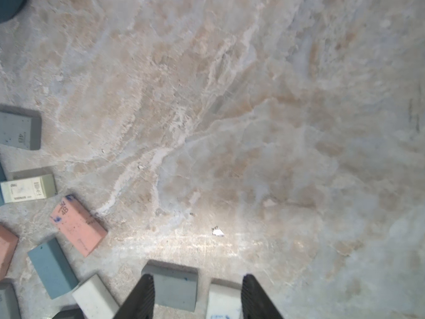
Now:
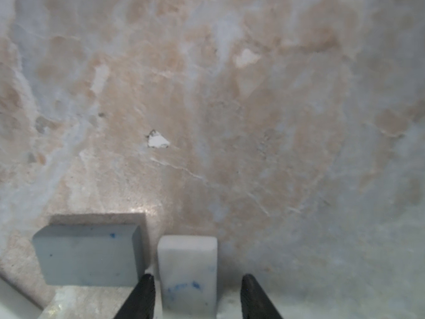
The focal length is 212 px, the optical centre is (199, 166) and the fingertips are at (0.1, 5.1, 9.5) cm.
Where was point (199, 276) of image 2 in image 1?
[229, 312]
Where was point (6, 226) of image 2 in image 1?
[121, 260]
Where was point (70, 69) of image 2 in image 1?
[181, 190]
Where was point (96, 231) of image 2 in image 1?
[176, 274]
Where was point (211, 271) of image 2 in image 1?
[237, 311]
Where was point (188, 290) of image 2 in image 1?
out of view
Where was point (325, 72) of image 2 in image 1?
[308, 217]
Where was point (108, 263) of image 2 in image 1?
[180, 294]
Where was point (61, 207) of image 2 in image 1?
[156, 256]
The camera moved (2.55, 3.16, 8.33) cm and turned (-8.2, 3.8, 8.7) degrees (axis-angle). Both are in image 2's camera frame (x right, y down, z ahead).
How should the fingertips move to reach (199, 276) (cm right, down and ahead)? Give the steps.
Match in image 1: (229, 312)
Lens distortion: small
With the camera's turn undone = (229, 312) rotated by (8.2, -3.8, -8.7) degrees = (231, 266)
Shift in x = 231 − 199 = 32 px
Pixels from centre = 231 − 199 = 32 px
Depth = (focal length × move right − pixels from centre × move ahead) / shift = (212 × 2.55 − 32 × 8.33) / 32 = (540.6 − 266.56) / 32 = 274.04 / 32 = 8.6 cm
Right of the camera ≈ 0.0 cm
Down from the camera ≈ 4.2 cm
From the fingertips = (right, down, depth) − fingertips = (0.0, 4.2, 8.6) − (0.1, 5.1, 9.5) = (-0.1, -0.9, -0.9) cm
Would the fingertips close on that exact spot? maybe
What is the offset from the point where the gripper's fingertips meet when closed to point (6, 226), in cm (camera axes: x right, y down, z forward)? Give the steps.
Match in image 1: (121, 260)
Lens distortion: small
With the camera's turn undone = (121, 260) rotated by (8.2, -3.8, -8.7) degrees = (122, 239)
Shift in x = 122 − 6 = 116 px
Pixels from centre = 122 − 199 = -77 px
Depth = (focal length × move right − pixels from centre × move ahead) / shift = (212 × 2.55 − (-77) × 8.33) / 116 = (540.6 − (-641.41)) / 116 = 1182.01 / 116 = 10.2 cm
Right of the camera ≈ -9.3 cm
Down from the camera ≈ 2.7 cm
From the fingertips = (right, down, depth) − fingertips = (-9.3, 2.7, 10.2) − (0.1, 5.1, 9.5) = (-9.4, -2.4, 0.7) cm
Would the fingertips close on that exact spot? no
